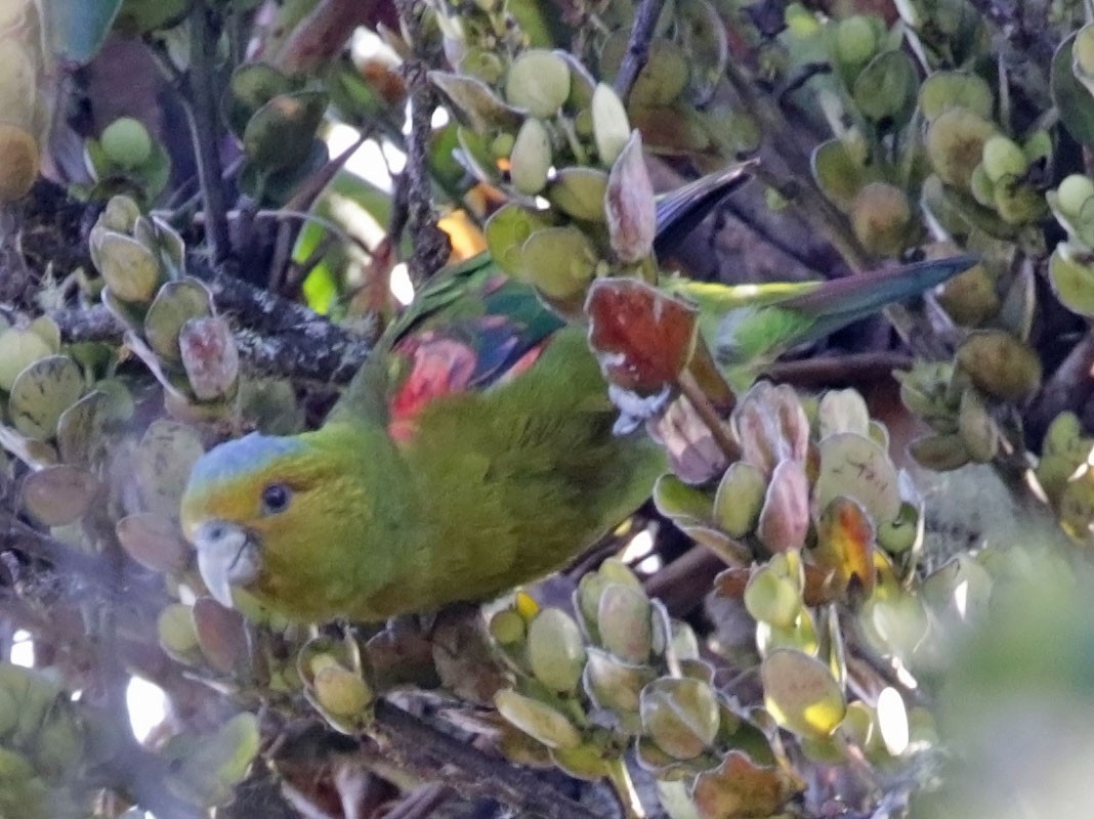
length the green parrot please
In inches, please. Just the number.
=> 8.5
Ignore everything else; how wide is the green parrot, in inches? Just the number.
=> 2.9
